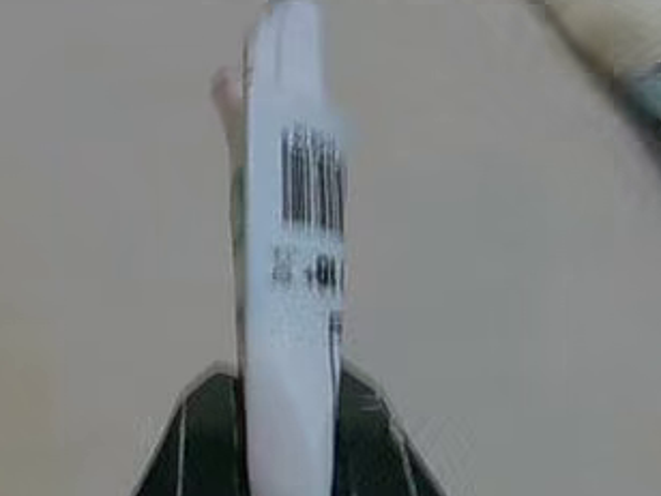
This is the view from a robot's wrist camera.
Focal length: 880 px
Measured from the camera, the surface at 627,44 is sixty-one centimetres away.
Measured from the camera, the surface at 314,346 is nine centimetres away.
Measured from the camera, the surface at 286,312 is nine centimetres away.
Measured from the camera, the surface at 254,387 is eight centimetres away.
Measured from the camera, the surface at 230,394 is nine centimetres away.
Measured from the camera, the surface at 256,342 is eight centimetres away.
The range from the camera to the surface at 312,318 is nine centimetres.
